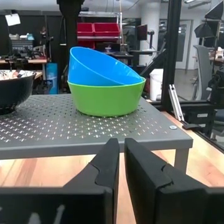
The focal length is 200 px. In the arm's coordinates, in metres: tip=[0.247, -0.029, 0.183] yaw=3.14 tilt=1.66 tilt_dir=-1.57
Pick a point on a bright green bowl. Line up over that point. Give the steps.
Bright green bowl: pixel (106, 100)
Spot straight below the gripper: (120, 214)
Offset right in the picture ≈ -0.007 m
Offset up in the picture ≈ 0.166 m
Picture right, in the arm's axes = (cos(yaw), sin(yaw)) = (cos(3.14), sin(3.14)) = (-1.000, 0.002)
Picture up, in the arm's axes = (-sin(yaw), cos(yaw)) = (-0.002, -1.000)
Move = offset right · picture right + offset up · picture up = -0.007 · (-1.000, 0.002) + 0.166 · (-0.002, -1.000) = (0.007, -0.166) m
Goal = tip + move = (0.247, -0.029) + (0.007, -0.166) = (0.254, -0.195) m
Length of the move = √(0.007² + (-0.166)²) = 0.166 m
Lined up to begin with (within 0.02 m)? 0.166 ≥ 0.02, so no
